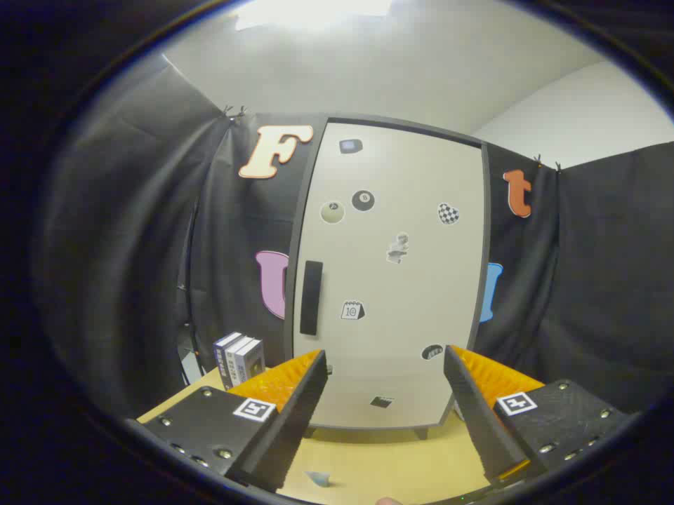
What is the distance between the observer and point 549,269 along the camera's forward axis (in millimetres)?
824

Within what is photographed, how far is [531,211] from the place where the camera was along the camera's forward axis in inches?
34.31

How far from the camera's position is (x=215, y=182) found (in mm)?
886

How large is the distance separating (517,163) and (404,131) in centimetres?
97.3

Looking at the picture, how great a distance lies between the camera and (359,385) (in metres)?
0.414

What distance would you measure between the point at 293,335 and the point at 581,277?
125.8 cm

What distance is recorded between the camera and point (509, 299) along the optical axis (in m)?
0.883

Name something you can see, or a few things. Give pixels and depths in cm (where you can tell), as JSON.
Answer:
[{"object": "closed cabinet door", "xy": [390, 280], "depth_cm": 41.3}, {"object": "counter", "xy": [381, 463]}]

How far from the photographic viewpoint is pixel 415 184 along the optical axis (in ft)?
1.376

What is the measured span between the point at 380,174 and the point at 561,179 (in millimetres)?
1287

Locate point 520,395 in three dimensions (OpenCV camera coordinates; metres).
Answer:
(0.070, 0.068, 0.052)

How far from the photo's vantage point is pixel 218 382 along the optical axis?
0.705 metres

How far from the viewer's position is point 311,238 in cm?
43.4

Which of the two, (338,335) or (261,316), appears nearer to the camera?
(338,335)

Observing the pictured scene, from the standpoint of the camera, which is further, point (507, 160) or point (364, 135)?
point (507, 160)

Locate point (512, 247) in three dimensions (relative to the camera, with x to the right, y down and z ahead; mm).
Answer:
(849, -40, 893)

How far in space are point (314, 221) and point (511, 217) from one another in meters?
1.014
